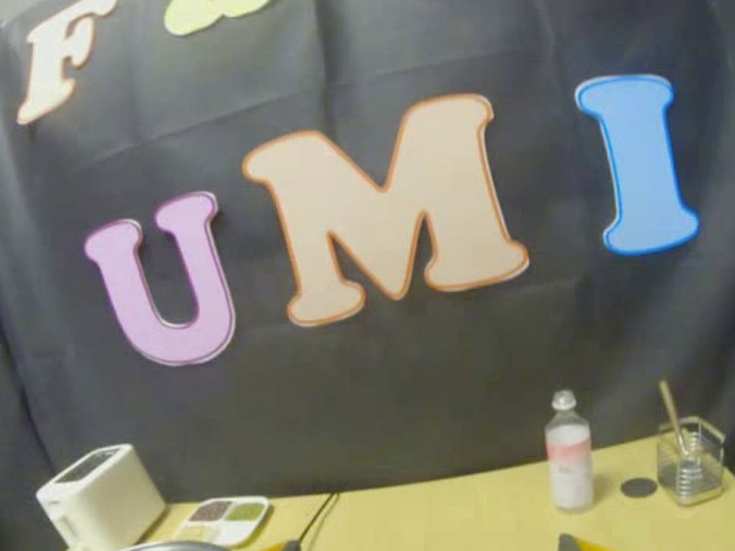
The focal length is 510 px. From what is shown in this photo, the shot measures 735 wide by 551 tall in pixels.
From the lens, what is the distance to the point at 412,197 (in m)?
0.733

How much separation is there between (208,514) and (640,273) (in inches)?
33.02

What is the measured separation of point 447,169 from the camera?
2.360 ft

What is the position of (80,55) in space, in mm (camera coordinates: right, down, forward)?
(-568, -506, 773)

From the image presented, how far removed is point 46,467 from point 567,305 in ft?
3.474

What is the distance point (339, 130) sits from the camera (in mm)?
739

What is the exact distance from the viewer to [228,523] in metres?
0.673

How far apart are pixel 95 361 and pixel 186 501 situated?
353 mm

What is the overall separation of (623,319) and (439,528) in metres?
0.460

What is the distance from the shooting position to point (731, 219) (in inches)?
25.02

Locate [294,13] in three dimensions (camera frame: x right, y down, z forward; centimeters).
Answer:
(-13.3, -49.6, 72.1)

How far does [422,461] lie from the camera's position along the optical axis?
79.2 centimetres

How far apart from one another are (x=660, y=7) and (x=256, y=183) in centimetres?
73.7

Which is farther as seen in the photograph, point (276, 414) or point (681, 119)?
point (276, 414)

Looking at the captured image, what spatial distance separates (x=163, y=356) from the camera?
2.657 feet

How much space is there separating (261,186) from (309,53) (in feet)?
0.837

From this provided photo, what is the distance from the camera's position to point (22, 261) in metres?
0.817

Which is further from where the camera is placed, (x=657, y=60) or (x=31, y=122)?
(x=31, y=122)

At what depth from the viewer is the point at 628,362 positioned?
722 mm

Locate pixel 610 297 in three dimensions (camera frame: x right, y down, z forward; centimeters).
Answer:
(37.7, 3.0, 71.1)
